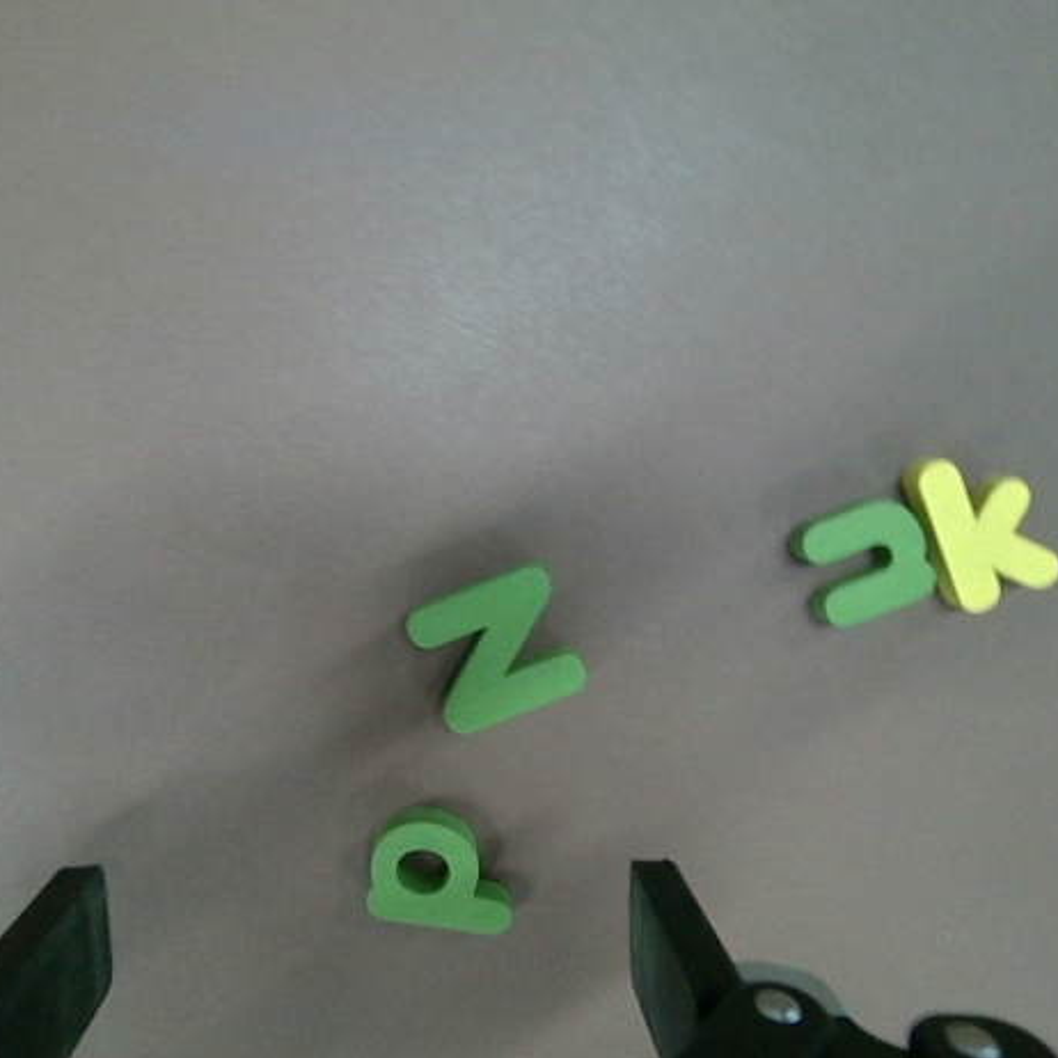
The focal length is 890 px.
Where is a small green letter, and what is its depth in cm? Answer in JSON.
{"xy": [452, 898], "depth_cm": 19.5}
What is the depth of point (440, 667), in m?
0.195
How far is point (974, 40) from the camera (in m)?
0.176
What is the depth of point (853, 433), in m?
0.187
